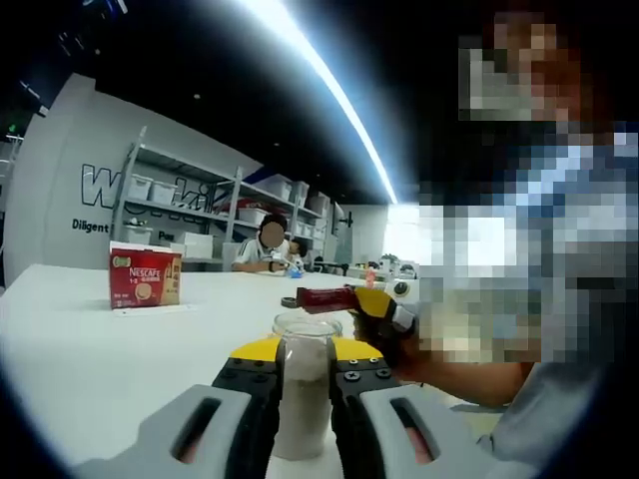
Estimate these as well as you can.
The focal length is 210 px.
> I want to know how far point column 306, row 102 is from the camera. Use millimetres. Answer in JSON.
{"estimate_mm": 2180}
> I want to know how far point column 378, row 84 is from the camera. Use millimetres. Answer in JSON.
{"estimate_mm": 1731}
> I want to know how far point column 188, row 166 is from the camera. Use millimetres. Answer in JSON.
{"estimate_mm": 2147}
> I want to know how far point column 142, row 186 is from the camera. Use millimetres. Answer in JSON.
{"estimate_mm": 1590}
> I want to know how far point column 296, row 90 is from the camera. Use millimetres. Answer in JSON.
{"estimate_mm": 1951}
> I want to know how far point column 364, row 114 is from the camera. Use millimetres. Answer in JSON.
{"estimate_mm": 2322}
